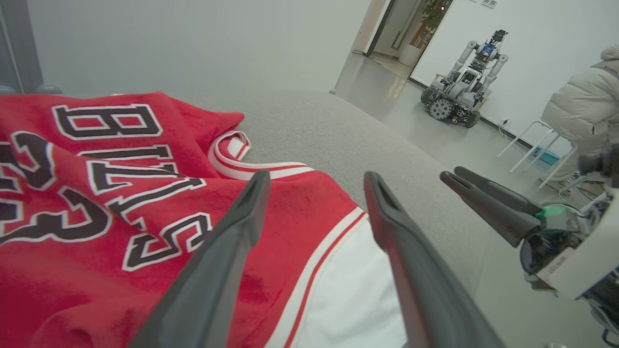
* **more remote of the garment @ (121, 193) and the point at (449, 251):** the point at (449, 251)
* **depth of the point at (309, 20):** 78.3 centimetres
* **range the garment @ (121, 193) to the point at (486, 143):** 322.3 centimetres
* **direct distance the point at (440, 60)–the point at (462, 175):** 374.7 centimetres
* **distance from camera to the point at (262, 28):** 69.1 centimetres
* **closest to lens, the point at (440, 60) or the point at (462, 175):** the point at (462, 175)
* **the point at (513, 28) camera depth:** 259.1 centimetres
